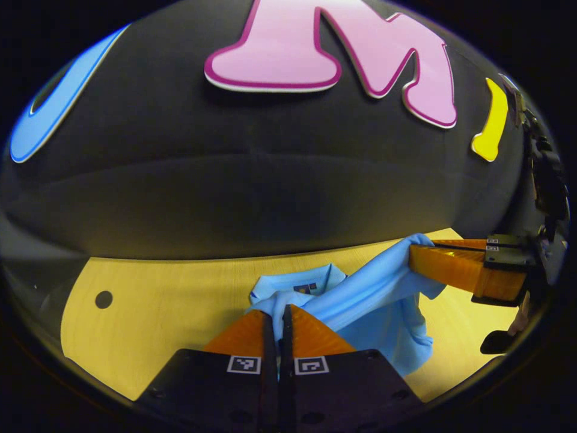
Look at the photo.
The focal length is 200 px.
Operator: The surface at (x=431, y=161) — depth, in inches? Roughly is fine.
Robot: 9 inches
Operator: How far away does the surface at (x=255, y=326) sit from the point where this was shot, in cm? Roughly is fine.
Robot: 10 centimetres
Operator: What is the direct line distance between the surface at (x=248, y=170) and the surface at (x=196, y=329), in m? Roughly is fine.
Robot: 0.27 metres
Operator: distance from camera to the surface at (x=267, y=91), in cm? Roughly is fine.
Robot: 13 centimetres
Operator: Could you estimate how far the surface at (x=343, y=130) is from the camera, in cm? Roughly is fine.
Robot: 18 centimetres
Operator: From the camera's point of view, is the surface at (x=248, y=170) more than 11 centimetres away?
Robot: Yes
